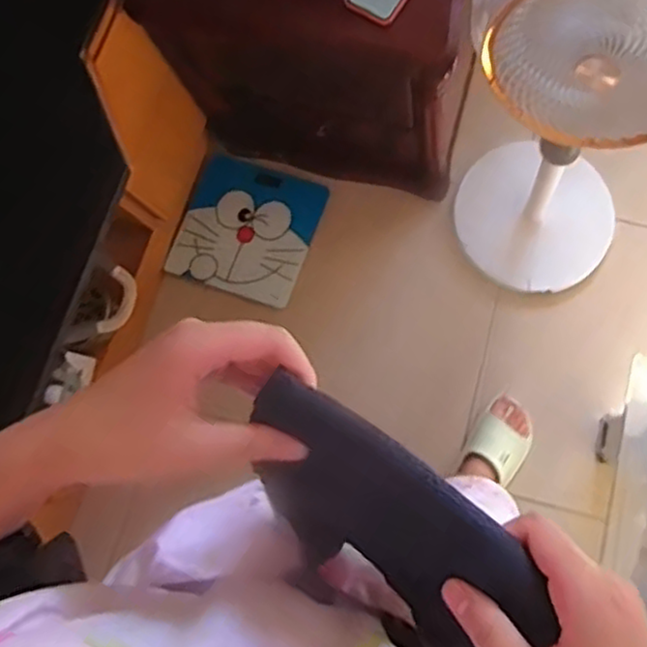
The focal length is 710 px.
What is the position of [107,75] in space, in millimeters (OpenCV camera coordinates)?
(-316, -383, 1084)

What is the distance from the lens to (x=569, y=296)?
136.0 centimetres

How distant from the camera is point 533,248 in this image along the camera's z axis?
4.345 feet

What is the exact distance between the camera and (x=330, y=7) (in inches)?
40.87

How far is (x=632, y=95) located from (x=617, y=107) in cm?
2.2

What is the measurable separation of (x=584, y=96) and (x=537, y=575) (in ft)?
2.008

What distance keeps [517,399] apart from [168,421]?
111.9 centimetres

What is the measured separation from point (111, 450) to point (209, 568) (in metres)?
0.154

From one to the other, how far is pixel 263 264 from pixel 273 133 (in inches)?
10.33

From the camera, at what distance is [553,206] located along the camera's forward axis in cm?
131.3

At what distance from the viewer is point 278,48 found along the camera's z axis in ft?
3.796

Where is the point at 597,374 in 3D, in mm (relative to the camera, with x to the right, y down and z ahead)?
(538, 92, 1332)

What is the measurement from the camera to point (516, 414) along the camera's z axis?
4.345 feet

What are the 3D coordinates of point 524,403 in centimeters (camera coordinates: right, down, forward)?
(40.5, 14.8, 138.0)

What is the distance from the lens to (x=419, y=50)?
1016 millimetres

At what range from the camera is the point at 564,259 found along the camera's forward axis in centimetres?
134.0

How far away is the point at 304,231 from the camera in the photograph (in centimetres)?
143.6
